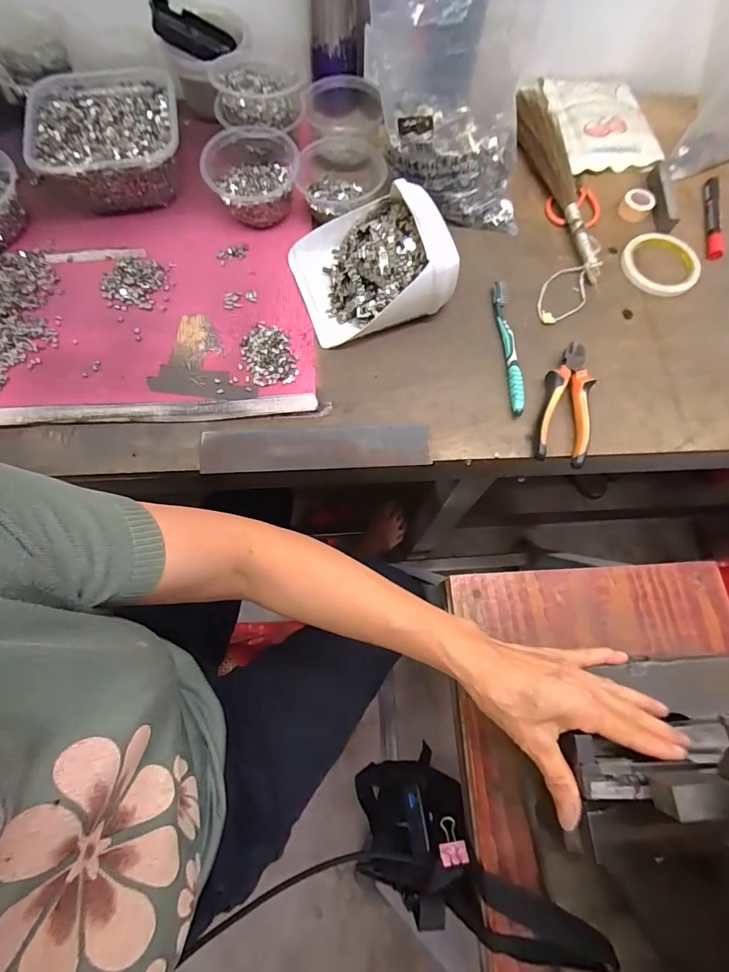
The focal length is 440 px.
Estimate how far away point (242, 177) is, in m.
0.517
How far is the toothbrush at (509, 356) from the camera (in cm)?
52.3
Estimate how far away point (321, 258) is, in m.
0.473
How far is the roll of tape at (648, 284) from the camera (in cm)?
57.8
